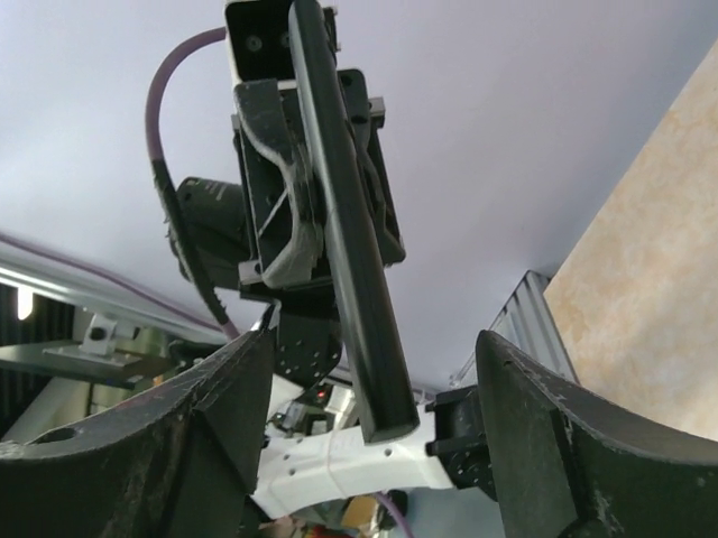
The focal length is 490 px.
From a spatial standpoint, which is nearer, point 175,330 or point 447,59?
point 447,59

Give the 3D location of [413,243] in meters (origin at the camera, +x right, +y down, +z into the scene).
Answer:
(0.079, -0.036, 0.696)

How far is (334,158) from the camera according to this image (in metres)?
0.15

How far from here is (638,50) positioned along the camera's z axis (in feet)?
1.75

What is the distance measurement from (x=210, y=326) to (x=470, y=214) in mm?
444

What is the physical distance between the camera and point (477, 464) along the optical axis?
0.40 m

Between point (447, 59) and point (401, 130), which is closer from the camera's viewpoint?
point (447, 59)

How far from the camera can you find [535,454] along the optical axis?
0.09 metres

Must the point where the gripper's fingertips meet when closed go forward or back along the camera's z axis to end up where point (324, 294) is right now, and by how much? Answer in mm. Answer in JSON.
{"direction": "forward", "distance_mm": 194}

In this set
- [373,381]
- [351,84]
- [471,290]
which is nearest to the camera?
[373,381]

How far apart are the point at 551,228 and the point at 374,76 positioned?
316 mm

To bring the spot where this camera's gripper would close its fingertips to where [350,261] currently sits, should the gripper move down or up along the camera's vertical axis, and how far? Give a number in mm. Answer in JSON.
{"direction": "up", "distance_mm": 23}

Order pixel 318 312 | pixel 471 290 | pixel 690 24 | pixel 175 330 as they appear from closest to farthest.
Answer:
pixel 318 312, pixel 690 24, pixel 471 290, pixel 175 330

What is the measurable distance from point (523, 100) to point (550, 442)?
0.57 m

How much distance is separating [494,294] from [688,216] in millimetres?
329

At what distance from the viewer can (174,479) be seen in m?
0.08

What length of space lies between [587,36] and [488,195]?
0.22 meters

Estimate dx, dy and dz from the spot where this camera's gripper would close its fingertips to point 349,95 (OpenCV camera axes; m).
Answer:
(-0.008, -0.104, 0.083)

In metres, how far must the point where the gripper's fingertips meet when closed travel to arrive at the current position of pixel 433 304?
0.61

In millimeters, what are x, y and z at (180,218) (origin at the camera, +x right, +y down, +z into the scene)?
(-106, -30, 295)

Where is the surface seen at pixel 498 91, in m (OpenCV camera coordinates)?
(0.167, -0.213, 0.572)

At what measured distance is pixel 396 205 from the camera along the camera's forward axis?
0.67m

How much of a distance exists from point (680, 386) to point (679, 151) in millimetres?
240

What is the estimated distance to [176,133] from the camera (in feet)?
2.07

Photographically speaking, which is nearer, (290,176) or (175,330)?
(290,176)

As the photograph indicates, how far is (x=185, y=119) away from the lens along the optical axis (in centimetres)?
61.9

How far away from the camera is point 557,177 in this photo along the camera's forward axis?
0.62 metres
